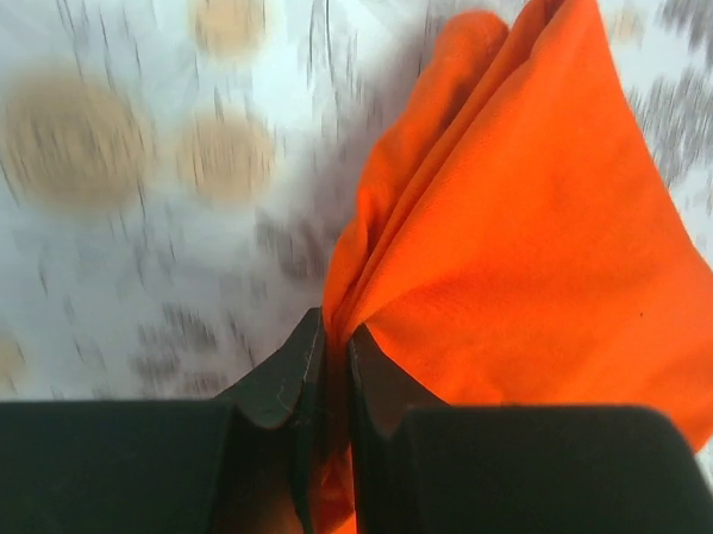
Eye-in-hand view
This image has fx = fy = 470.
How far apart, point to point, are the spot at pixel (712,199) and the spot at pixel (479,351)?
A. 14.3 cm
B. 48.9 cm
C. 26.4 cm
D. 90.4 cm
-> A
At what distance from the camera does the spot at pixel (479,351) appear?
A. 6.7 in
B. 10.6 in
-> A
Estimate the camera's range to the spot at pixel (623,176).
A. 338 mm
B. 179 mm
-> B
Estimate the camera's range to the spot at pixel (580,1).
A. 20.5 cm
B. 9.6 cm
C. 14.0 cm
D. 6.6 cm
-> C
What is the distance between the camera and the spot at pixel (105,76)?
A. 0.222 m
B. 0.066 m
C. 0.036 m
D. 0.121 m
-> D
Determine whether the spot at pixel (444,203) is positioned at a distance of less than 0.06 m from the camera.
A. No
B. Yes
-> A
